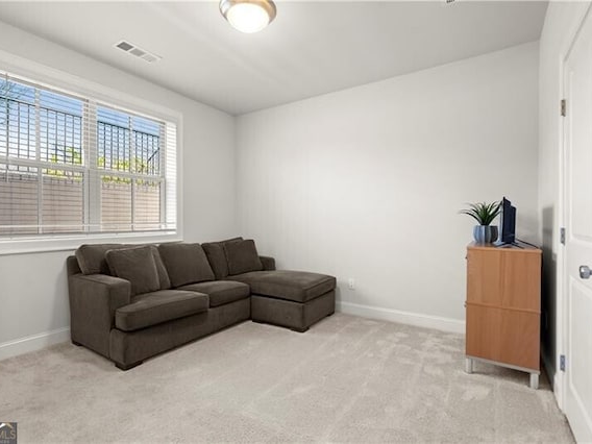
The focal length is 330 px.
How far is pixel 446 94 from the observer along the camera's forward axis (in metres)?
3.35

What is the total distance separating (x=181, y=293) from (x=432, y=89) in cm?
316

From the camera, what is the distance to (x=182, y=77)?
140 inches

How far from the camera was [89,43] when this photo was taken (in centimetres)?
283

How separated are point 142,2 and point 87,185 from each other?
1.73m

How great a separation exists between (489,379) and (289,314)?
1734mm

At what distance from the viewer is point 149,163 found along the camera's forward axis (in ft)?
12.4

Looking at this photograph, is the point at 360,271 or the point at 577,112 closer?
the point at 577,112

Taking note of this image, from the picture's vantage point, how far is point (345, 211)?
13.0 ft

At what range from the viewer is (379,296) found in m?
3.73

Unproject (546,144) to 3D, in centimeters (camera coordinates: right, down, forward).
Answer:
(186, -58, 253)

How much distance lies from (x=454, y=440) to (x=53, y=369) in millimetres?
2632

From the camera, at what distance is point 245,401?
1.98m

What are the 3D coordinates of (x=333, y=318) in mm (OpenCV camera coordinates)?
(409, 1078, 3720)

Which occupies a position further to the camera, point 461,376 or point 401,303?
point 401,303

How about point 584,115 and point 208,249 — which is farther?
point 208,249

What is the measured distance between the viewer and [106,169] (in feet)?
10.9

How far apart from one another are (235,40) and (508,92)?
2.48 meters

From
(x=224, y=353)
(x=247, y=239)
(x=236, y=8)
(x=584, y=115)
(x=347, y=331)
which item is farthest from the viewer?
(x=247, y=239)

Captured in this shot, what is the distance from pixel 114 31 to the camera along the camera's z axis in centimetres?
266

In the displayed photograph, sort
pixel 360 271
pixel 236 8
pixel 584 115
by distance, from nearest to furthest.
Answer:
pixel 584 115 → pixel 236 8 → pixel 360 271

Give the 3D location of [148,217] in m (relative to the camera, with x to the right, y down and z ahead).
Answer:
(-1.72, -0.05, 3.80)

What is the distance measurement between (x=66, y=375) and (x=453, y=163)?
371 cm
